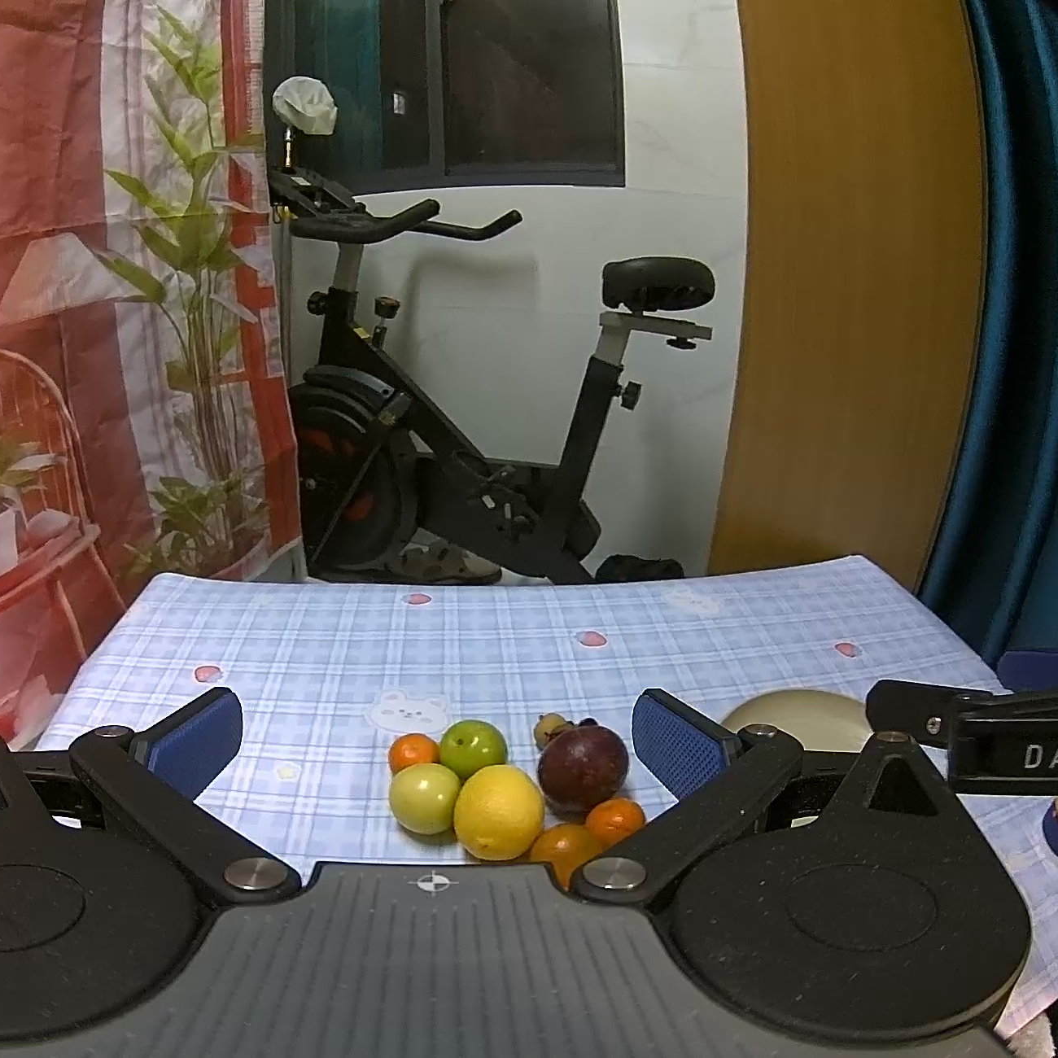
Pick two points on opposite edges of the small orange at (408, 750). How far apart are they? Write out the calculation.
Physical span: about 3.4 cm
Endpoints: (388, 756), (436, 744)
Span in the image = sqrt((436 - 388)^2 + (756 - 744)^2) = 49 px
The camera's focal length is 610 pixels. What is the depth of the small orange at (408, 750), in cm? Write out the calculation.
Distance from the camera = focal length * physical span / span in the image = 610 * 3.4 / 49 = 42.3 cm
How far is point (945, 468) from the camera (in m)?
0.56
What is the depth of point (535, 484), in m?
1.24
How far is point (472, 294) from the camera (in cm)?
136.4
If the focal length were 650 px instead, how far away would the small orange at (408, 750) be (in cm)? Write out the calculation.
Distance from the camera = focal length * physical span / span in the image = 650 * 3.4 / 49 = 45.1 cm
